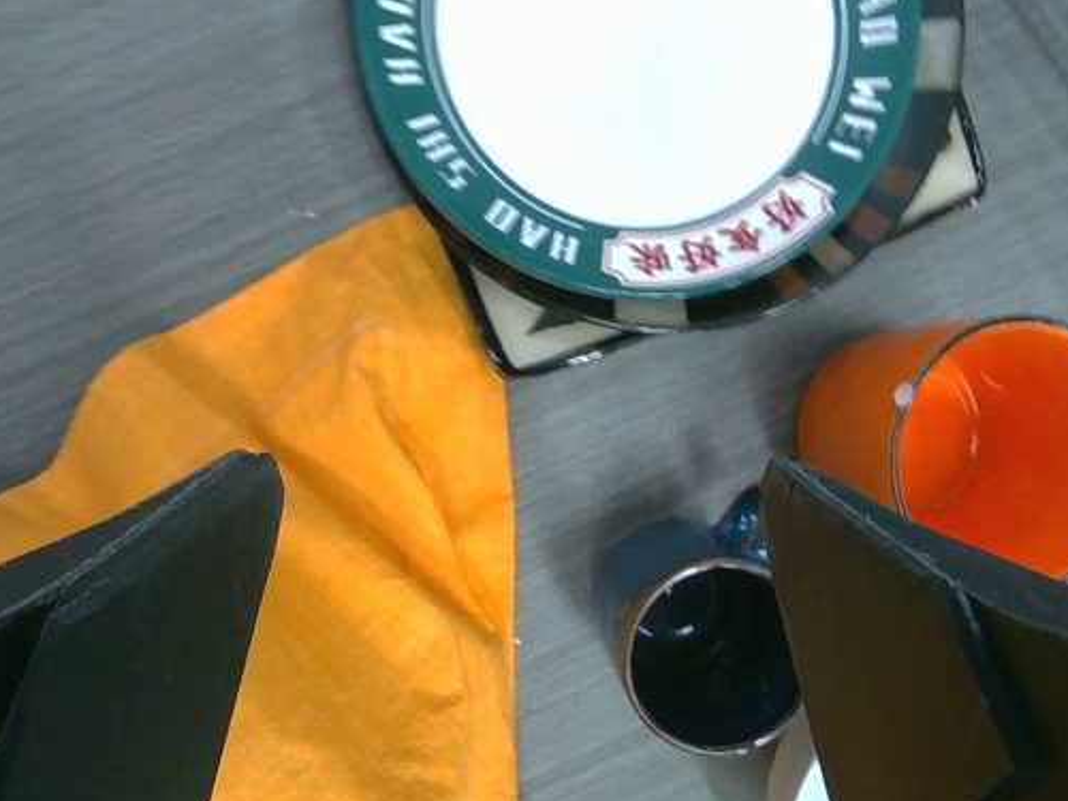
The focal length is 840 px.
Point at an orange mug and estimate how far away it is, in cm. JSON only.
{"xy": [994, 430], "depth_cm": 33.4}
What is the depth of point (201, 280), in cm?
31.9
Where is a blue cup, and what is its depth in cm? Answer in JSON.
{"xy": [690, 614], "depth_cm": 32.9}
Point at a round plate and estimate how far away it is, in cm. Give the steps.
Position in the image: (637, 110)
Endpoints: (368, 91), (913, 91)
Apparent span = 913 - 368 = 545 px
Real span ≈ 19.3 cm
Depth = focal length * real span / apparent span = 840 * 19.3 / 545 = 29.7 cm
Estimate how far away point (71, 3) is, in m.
0.311
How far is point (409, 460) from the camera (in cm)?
30.7
